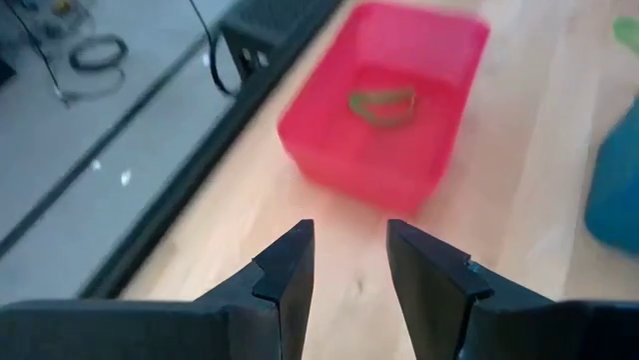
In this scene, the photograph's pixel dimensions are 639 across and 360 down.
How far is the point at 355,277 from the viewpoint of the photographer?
25.1 cm

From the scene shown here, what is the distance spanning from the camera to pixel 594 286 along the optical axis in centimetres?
23.4

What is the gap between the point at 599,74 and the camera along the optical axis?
1.082 ft

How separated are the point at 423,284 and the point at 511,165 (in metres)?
0.258

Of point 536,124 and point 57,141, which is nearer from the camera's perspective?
point 536,124

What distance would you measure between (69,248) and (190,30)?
1.281 meters

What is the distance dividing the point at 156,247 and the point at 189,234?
0.096 feet

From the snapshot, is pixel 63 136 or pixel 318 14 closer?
pixel 318 14

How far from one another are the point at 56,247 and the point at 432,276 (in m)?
1.548

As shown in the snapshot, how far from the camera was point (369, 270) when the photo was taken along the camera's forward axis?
25.3 cm

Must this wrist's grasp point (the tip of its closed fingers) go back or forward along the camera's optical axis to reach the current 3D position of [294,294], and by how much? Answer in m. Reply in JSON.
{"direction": "back", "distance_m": 0.039}

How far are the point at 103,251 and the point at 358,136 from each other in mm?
1251

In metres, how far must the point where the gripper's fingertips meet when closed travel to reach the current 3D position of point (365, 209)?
0.170

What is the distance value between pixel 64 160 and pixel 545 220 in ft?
5.782

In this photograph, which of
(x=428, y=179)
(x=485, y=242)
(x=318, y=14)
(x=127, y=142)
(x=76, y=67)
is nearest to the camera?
(x=485, y=242)

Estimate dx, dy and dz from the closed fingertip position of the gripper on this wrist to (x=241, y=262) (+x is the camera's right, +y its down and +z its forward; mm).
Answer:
(-76, 45, 154)

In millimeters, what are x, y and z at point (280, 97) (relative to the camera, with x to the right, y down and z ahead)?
(-45, -93, 347)

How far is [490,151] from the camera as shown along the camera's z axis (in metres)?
0.296

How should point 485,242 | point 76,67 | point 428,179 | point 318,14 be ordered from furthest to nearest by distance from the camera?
point 76,67
point 318,14
point 428,179
point 485,242

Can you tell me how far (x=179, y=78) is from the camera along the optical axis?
5.317 ft

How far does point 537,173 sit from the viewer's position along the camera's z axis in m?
0.282

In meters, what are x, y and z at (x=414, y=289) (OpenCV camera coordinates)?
(0.024, 0.027, 0.083)

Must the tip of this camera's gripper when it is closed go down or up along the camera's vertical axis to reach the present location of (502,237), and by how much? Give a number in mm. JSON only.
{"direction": "down", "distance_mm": 24}

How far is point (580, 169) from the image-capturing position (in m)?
0.280

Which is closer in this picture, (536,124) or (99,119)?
(536,124)

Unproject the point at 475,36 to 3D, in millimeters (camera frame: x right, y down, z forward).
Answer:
(139, -133, 290)

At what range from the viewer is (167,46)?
1761 mm
